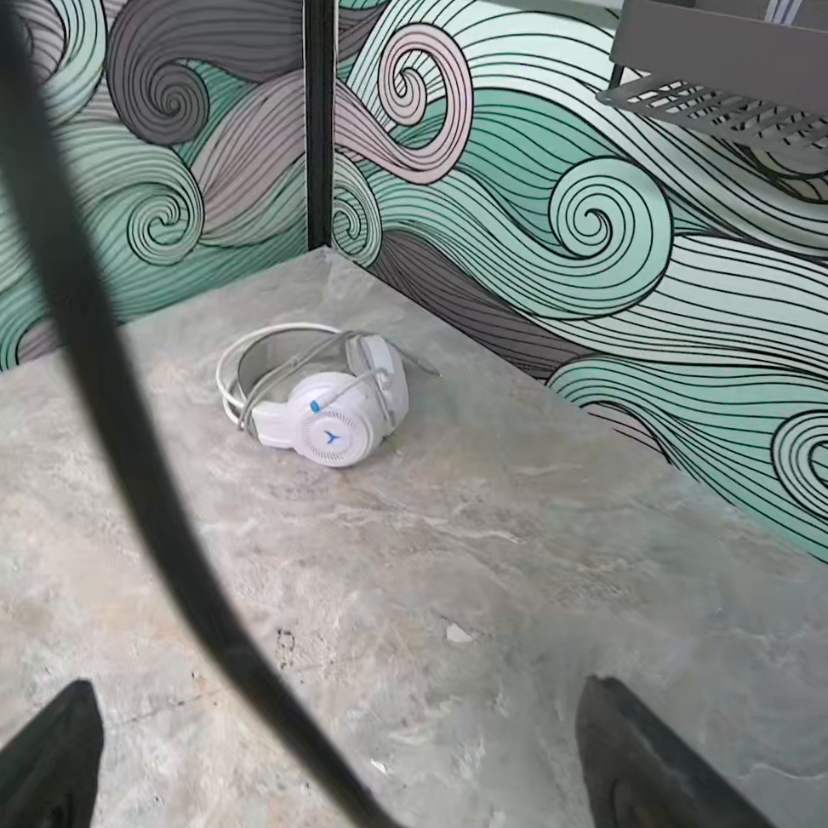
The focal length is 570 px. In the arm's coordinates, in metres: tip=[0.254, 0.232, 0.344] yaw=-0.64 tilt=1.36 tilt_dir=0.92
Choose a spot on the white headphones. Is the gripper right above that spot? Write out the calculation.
White headphones: at (325, 402)
Going straight down, the gripper lands: below the image
Error right in the image ≈ 0.007 m
Error up in the image ≈ 0.366 m
Image right, in the arm's axes = (cos(yaw), sin(yaw)) = (cos(-0.64), sin(-0.64)) = (0.802, -0.597)
Image up, in the arm's axes = (-sin(yaw), cos(yaw)) = (0.597, 0.802)
Move = error right × image right + error up × image up = 0.007 × (0.802, -0.597) + 0.366 × (0.597, 0.802) = (0.224, 0.289) m
Target = tip + move = (0.254, 0.232) + (0.224, 0.289) = (0.478, 0.521) m
Length of the move = √(0.224² + 0.289²) = 0.366 m
Lined up (within 0.02 m)? 0.366 ≥ 0.02, so no
